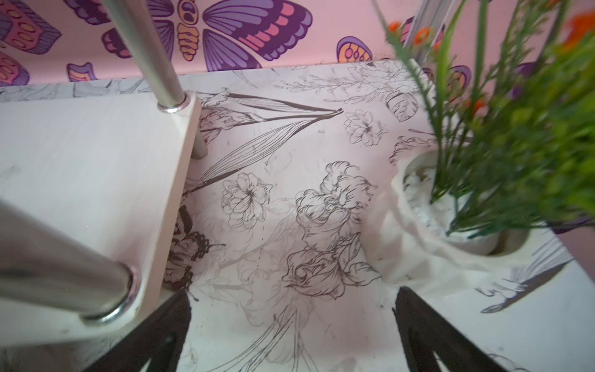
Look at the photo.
Give the depth of the spot at pixel [401, 188] relative to the camera.
=> about 13.4 centimetres
Between the spot at pixel [93, 49] and the spot at pixel [52, 43], how far is it?
=> about 5.9 centimetres
Depth to the spot at pixel [236, 37], please.
=> about 36.7 centimetres
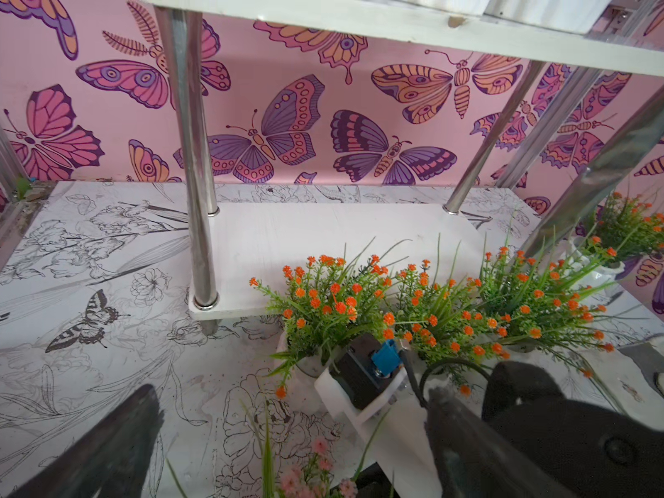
Give the depth of the spot at pixel [13, 144] relative to the camera.
=> about 44.6 centimetres
Between the spot at pixel [551, 216] and the spot at pixel [362, 287], how far is it?
=> about 32.2 centimetres
Depth to the spot at pixel [362, 287], please.
=> about 25.7 centimetres
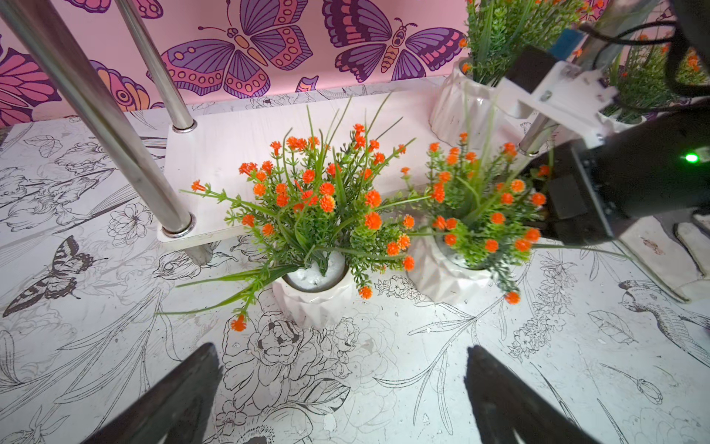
Give the depth of the spot at pixel [207, 218] relative to the camera.
=> about 26.1 centimetres
Between the spot at pixel [623, 79] and the spot at pixel [207, 218], how far is it?
=> about 63.0 centimetres
Depth to the spot at pixel [318, 115], please.
=> about 38.1 centimetres
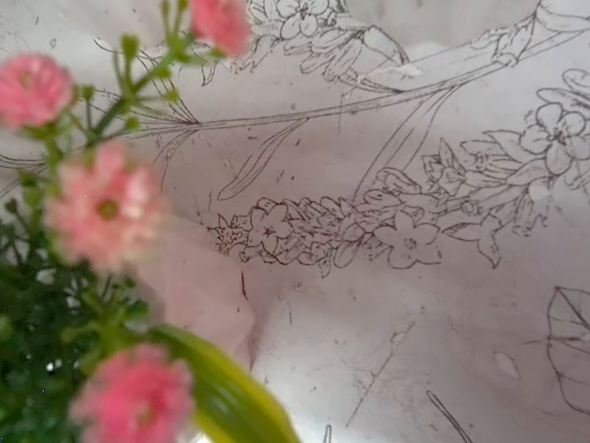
Give the depth of the spot at pixel [219, 106] relative to the camera.
=> about 19.4 centimetres
Between the spot at pixel [430, 417] and the spot at pixel [228, 143], how far is it?
=> about 12.2 centimetres
Depth to the spot at pixel [422, 390], please.
=> about 17.3 centimetres
